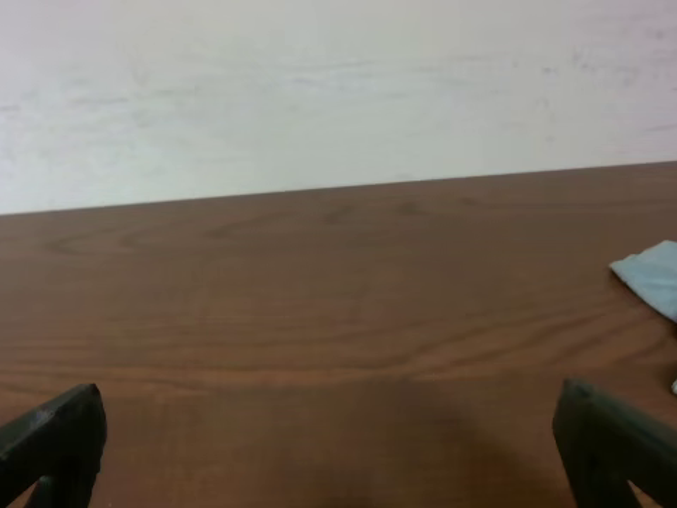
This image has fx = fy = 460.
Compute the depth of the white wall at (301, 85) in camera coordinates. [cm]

Around 52.7 centimeters.

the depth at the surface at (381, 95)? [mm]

Its depth is about 536 millimeters.

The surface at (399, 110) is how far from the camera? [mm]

546 millimeters.

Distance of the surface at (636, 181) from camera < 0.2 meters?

no

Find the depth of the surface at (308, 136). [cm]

Somewhere near 55.8 centimeters.

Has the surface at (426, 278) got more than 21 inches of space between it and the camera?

no

